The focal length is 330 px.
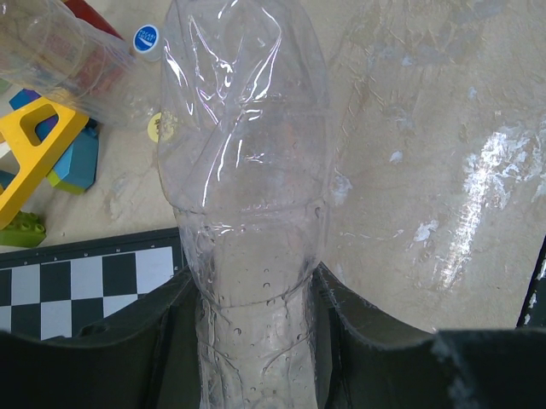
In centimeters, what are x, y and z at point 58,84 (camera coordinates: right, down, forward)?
(-15.0, -8.4, 22.4)

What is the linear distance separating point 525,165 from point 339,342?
229 mm

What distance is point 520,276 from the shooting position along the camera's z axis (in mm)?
221

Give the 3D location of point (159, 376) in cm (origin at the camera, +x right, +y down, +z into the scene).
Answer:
(-2.8, 3.9, 7.7)

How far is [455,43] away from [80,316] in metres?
0.381

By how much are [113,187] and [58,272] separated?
9.1cm

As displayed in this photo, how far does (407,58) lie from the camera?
0.258 meters

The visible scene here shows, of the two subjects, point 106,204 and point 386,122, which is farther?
point 106,204

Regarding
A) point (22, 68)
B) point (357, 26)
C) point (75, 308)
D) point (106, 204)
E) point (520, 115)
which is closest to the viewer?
point (22, 68)

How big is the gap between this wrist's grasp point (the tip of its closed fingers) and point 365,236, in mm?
127

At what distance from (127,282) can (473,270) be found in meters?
0.269

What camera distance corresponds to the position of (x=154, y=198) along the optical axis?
307mm

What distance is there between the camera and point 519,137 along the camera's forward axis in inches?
9.06

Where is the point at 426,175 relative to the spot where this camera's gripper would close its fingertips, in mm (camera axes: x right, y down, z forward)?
(118, -47, 96)

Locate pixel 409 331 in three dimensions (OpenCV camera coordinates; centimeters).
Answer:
(2.7, 2.6, 6.8)

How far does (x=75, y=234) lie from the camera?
328mm

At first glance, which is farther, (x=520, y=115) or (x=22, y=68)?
(x=520, y=115)

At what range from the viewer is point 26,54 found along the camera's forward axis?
0.196m

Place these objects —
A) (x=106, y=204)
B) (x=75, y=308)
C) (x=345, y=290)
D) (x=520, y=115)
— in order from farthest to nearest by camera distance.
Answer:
(x=106, y=204)
(x=75, y=308)
(x=520, y=115)
(x=345, y=290)

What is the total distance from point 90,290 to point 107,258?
33 millimetres

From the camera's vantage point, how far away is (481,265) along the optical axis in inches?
8.97

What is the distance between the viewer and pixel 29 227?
32.1cm

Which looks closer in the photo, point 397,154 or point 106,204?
point 397,154

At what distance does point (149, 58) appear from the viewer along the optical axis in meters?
0.319

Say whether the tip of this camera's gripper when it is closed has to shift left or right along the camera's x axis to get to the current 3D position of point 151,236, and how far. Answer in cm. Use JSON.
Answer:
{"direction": "left", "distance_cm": 9.9}

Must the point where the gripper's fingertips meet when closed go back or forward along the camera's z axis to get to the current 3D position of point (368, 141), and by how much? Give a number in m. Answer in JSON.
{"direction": "forward", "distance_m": 0.111}

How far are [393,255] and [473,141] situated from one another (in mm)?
101
